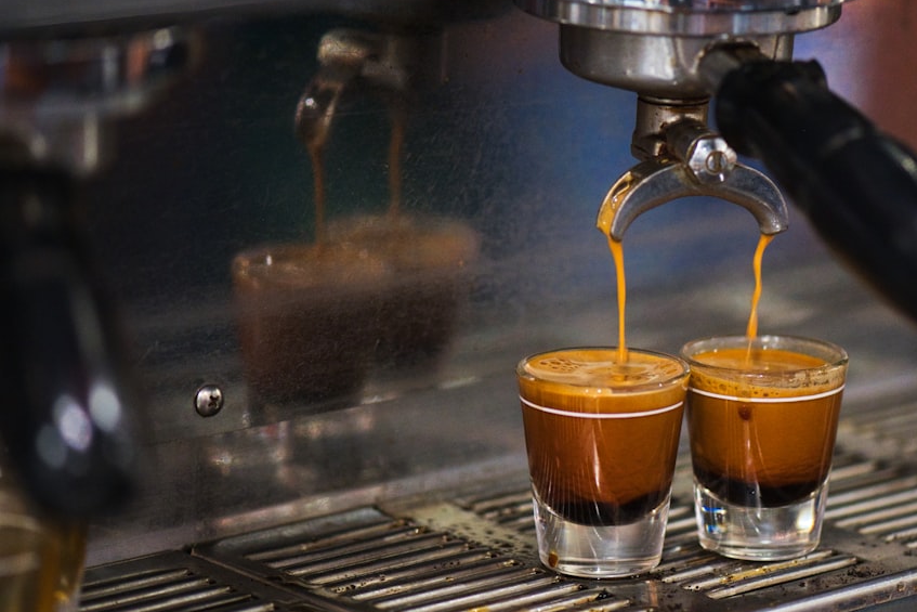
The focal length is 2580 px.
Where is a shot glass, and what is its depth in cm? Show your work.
Location: (602, 456)
Endpoints: (600, 577), (602, 348)
Apparent size = √((602 − 600)² + (577 − 348)²) = 229 px
Actual size ≈ 6.7 cm
Depth = focal length × actual size ÷ apparent size = 2580 × 6.7 ÷ 229 = 75.5 cm
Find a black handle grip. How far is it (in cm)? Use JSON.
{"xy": [872, 199], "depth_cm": 61.6}
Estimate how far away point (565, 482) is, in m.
0.754
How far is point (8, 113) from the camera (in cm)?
59.0
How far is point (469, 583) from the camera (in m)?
0.764
